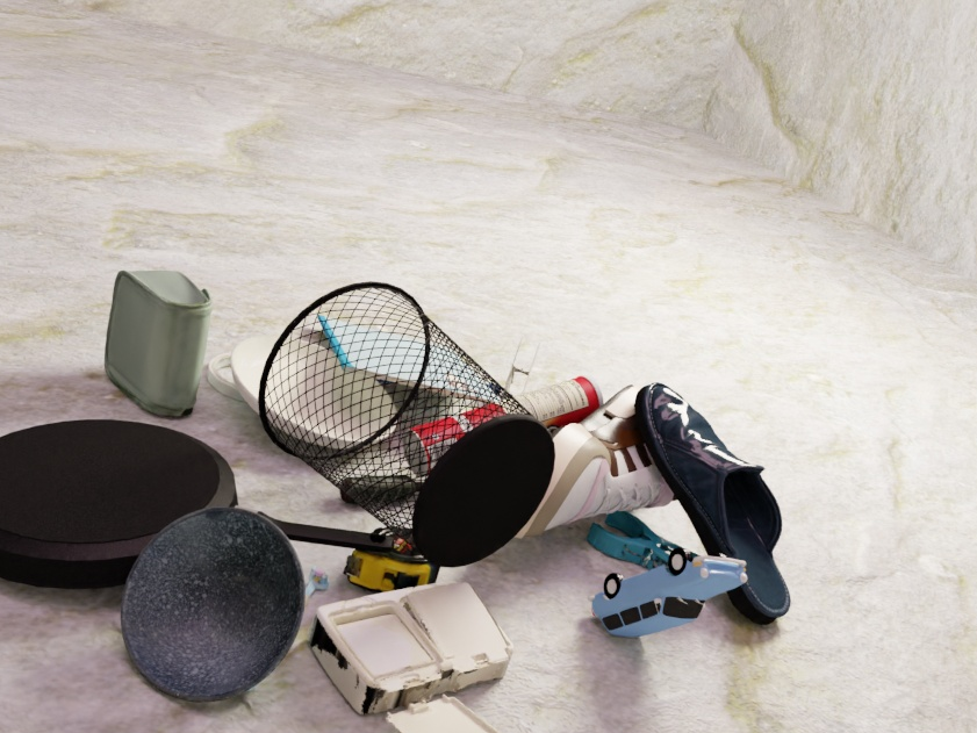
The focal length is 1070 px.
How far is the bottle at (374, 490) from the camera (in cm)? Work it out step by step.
Edges: (339, 493), (420, 485)
Actual size parallel to the image plane ≈ 7.8 cm
Size in pixels = √((420 − 339)² + (493 − 485)²) = 81 px
Distance = focal length × actual size ÷ size in pixels = 1070 × 7.8 ÷ 81 = 103.0 cm
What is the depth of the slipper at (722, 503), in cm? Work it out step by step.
Edges: (654, 383), (783, 615)
Actual size parallel to the image plane ≈ 26.3 cm
Size in pixels = √((783 − 654)² + (615 − 383)²) = 265 px
Distance = focal length × actual size ÷ size in pixels = 1070 × 26.3 ÷ 265 = 106.2 cm
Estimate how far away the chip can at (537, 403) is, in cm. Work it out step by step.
Edges: (405, 455), (596, 389)
Actual size parallel to the image plane ≈ 20.8 cm
Size in pixels = √((596 − 405)² + (455 − 389)²) = 202 px
Distance = focal length × actual size ÷ size in pixels = 1070 × 20.8 ÷ 202 = 110.2 cm
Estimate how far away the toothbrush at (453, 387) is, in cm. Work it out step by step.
Edges: (384, 387), (500, 386)
Actual size parallel to the image plane ≈ 13.8 cm
Size in pixels = √((500 − 384)² + (387 − 386)²) = 116 px
Distance = focal length × actual size ÷ size in pixels = 1070 × 13.8 ÷ 116 = 127.3 cm
